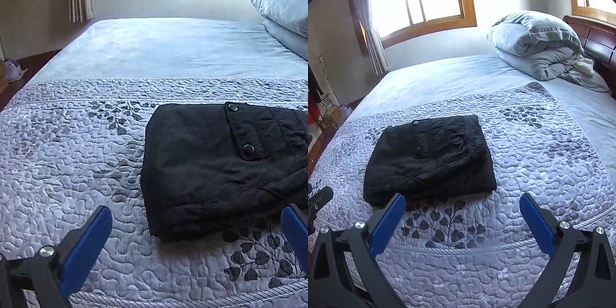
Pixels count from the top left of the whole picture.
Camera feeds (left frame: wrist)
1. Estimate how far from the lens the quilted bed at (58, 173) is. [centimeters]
I'd say 40.6 cm.
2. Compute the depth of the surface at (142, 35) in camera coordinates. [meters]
The camera is 1.041 m from the surface at (142, 35).
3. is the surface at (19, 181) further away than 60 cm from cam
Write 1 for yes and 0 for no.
0
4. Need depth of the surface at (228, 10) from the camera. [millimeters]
The depth is 1560 mm.
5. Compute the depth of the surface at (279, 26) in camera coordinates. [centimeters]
That's 87.8 cm.
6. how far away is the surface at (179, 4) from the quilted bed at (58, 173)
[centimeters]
approx 188.4 cm
